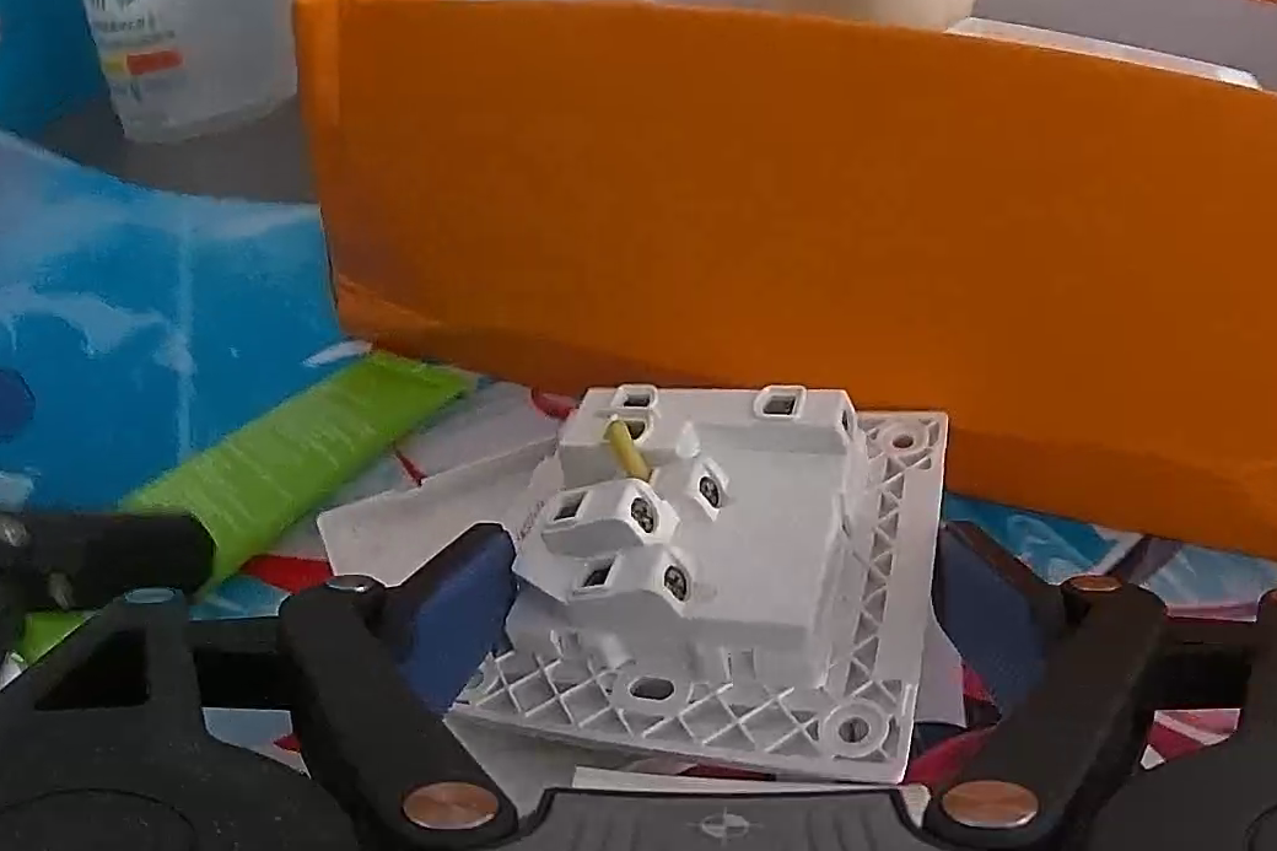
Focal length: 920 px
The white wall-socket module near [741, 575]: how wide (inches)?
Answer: 2.4 in.
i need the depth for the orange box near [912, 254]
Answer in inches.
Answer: 6.7 in.
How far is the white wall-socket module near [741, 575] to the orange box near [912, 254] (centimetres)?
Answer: 7.8 cm.
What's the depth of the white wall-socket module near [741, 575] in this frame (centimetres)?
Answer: 11.9 cm.
